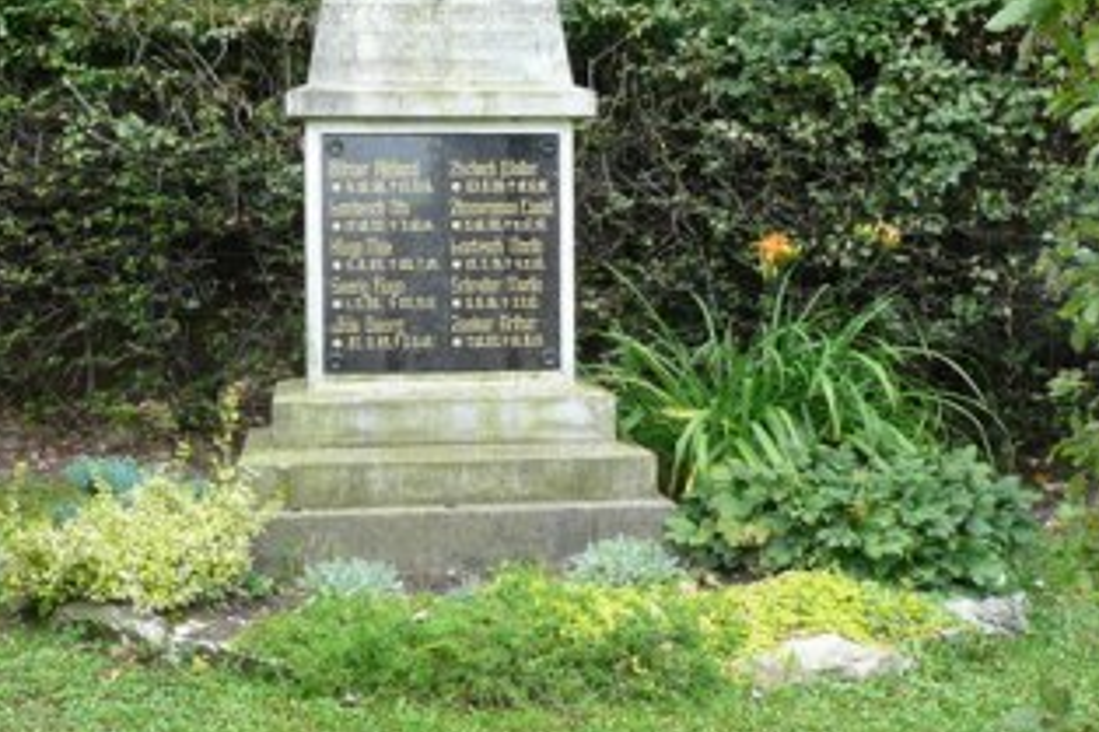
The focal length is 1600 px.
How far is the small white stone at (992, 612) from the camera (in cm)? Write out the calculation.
Opposite edges: (946, 610), (1029, 604)
Real span ≈ 30.9 cm
Span in the image = √((1029 - 946)² + (610 - 604)²) = 83 px
Depth = focal length × real span / span in the image = 1600 × 30.9 / 83 = 595.7 cm
